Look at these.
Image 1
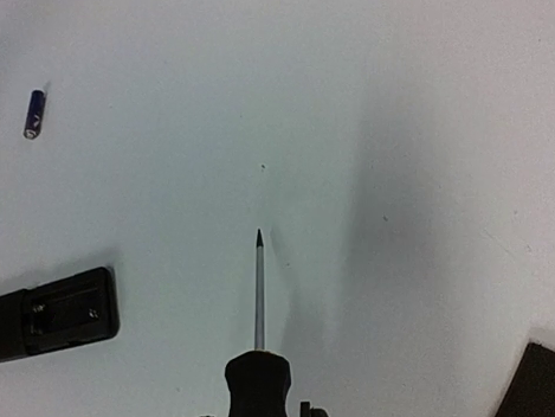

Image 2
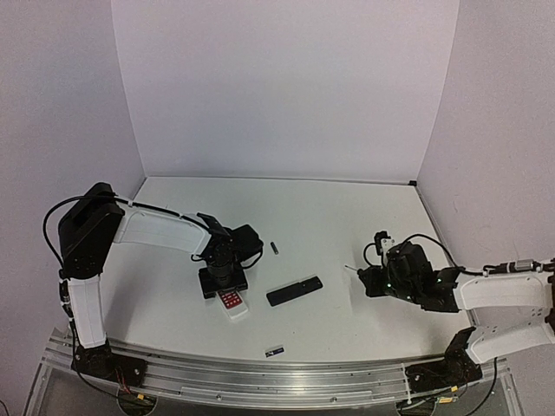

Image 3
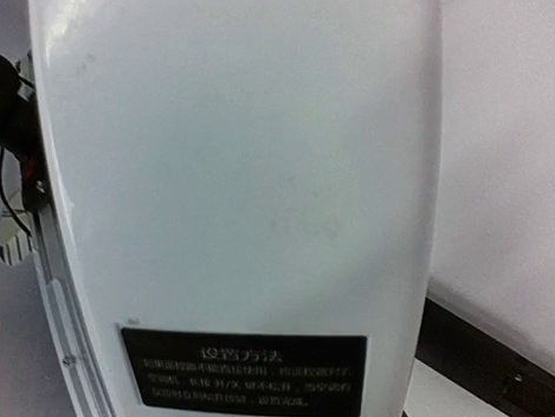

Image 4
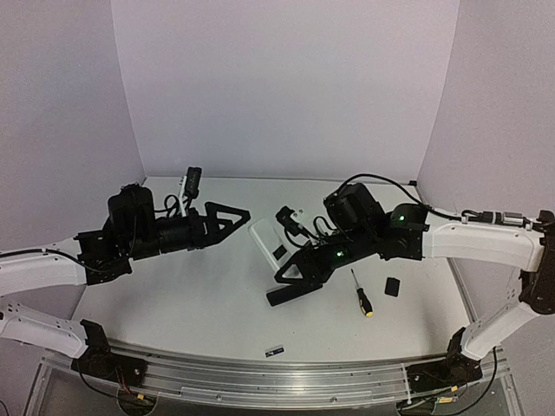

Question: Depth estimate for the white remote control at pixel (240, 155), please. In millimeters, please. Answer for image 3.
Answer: I'd say 47 mm.

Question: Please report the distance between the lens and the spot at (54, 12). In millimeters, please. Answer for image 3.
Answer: About 42 mm from the camera.

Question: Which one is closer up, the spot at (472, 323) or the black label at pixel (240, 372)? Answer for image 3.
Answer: Pretty sure it's the black label at pixel (240, 372).

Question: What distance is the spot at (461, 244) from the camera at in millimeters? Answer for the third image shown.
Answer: Its depth is about 271 mm.

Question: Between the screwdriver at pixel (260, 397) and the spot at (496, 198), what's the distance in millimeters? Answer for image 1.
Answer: I'd say 150 mm.

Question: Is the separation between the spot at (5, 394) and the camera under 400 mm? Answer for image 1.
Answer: Yep

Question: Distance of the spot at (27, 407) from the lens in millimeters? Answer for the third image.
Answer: It's roughly 321 mm from the lens.

